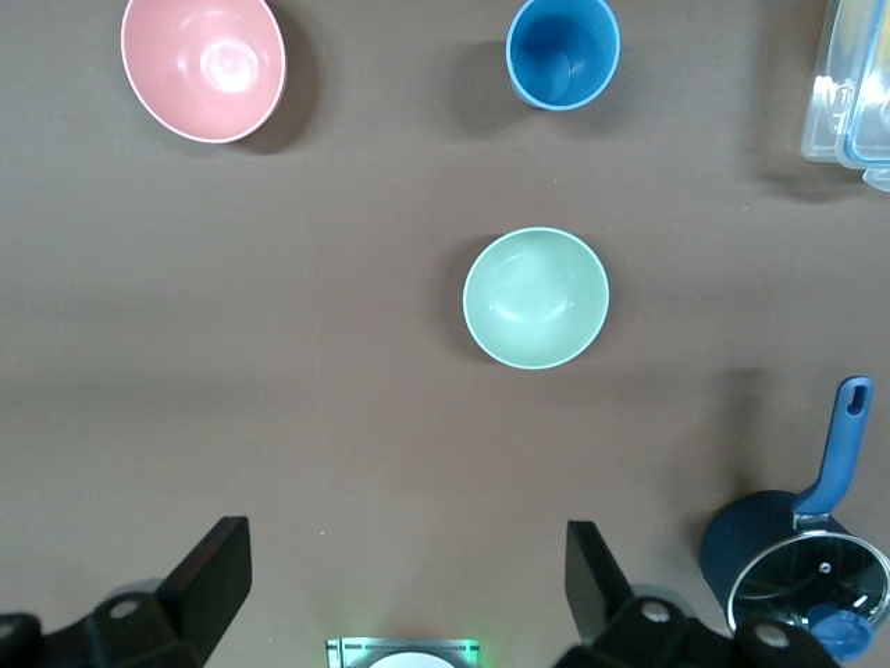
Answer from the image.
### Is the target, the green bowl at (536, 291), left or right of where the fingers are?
Right.

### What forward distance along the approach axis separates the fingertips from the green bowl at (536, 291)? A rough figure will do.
15 inches.

